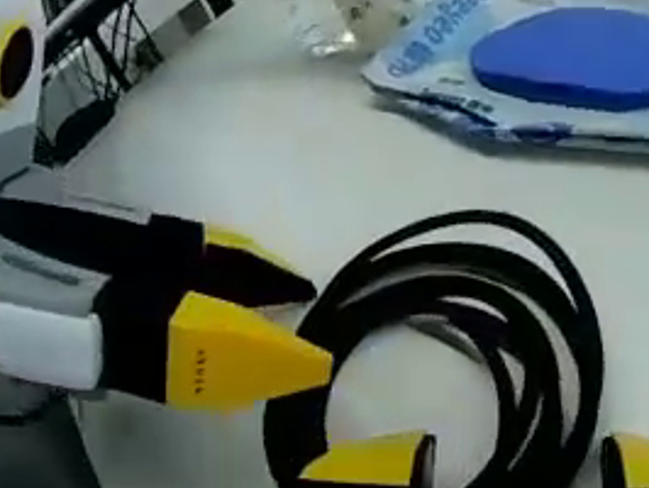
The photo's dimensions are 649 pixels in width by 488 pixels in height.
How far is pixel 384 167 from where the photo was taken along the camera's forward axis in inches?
9.31

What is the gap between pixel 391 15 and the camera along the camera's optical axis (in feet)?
0.97

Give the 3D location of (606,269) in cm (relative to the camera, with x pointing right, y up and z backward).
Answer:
(8.7, -0.9, -14.3)

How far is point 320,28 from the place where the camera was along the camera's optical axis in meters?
0.35

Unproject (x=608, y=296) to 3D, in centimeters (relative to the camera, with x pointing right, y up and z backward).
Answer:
(8.4, -1.7, -13.7)

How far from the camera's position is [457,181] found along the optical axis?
205 millimetres

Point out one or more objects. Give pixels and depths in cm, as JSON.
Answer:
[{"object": "blue-pad packet", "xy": [591, 64], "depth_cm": 19.3}]

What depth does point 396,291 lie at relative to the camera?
173 millimetres

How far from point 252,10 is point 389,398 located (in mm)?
562

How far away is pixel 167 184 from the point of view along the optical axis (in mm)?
354

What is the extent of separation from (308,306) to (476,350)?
73mm

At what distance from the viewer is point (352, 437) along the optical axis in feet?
0.50

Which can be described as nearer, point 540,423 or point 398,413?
point 540,423

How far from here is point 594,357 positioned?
0.12 m

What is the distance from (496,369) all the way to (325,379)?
0.05m

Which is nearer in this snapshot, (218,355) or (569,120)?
(218,355)

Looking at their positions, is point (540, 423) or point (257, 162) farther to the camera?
point (257, 162)

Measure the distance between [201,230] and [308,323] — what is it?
5.3cm
